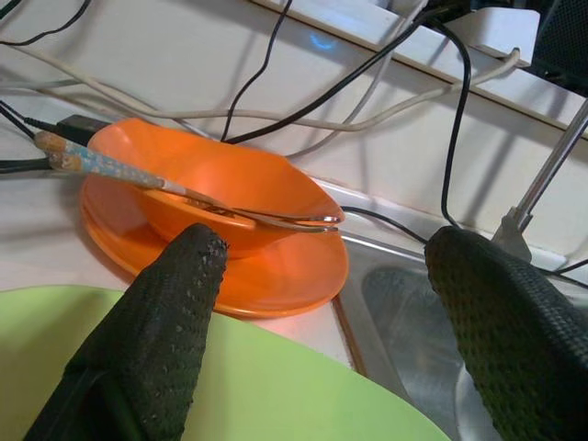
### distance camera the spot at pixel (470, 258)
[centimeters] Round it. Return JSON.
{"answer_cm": 8}

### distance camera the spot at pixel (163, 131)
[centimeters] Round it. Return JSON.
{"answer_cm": 32}

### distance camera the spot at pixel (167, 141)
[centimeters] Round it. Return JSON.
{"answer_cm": 32}

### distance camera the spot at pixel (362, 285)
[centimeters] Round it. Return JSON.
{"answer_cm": 33}

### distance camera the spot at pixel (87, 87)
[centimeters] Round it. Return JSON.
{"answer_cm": 39}

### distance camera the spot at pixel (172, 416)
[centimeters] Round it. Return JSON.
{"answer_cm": 7}

